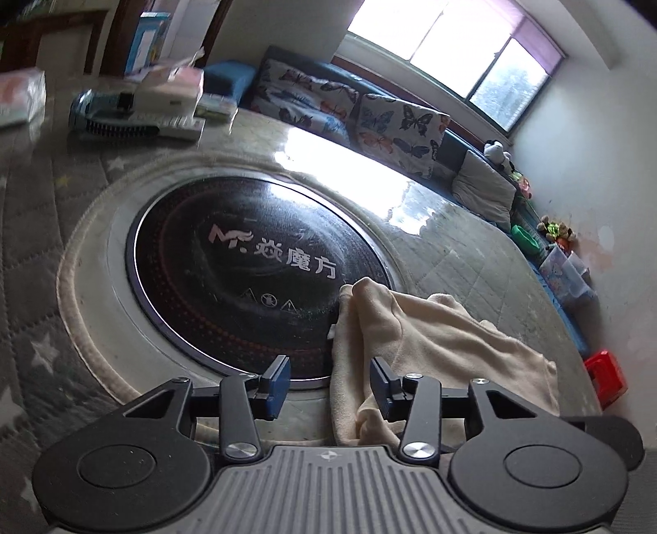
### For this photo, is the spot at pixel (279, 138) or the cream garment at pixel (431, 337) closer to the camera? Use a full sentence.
The spot at pixel (279, 138) and the cream garment at pixel (431, 337) differ in depth, and the closer of them is the cream garment at pixel (431, 337).

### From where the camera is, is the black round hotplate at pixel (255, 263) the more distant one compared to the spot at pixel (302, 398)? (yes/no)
Yes

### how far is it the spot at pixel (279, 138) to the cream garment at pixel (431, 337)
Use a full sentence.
A string stretched from the spot at pixel (279, 138) to the cream garment at pixel (431, 337) would measure 363 mm.

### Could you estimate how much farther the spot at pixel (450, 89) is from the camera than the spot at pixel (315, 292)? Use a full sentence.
The offset in depth of the spot at pixel (450, 89) relative to the spot at pixel (315, 292) is 2040 mm.

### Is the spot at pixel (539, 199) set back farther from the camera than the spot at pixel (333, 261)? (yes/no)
Yes

